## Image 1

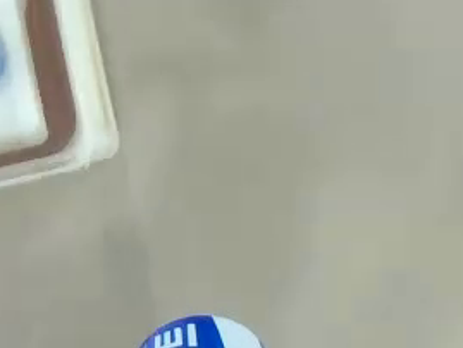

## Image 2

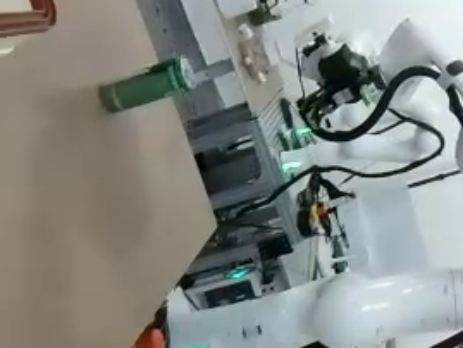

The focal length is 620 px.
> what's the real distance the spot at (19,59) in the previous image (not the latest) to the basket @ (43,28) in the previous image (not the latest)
approximately 8.0 inches
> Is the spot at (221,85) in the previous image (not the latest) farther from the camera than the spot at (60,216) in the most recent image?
no
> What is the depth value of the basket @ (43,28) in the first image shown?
approximately 10.4 inches
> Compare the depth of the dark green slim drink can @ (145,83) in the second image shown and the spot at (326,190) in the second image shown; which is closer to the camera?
the dark green slim drink can @ (145,83) in the second image shown
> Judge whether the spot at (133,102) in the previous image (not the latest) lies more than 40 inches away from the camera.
no
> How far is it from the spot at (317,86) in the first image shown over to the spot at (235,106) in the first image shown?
approximately 2.7 inches
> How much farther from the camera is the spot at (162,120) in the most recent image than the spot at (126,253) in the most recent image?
approximately 15.4 inches
